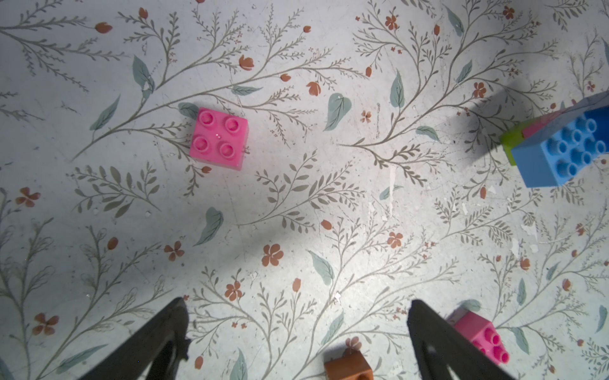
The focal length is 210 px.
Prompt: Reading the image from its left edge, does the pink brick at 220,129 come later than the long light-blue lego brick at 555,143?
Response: no

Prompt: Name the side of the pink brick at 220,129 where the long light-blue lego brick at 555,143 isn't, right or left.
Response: left

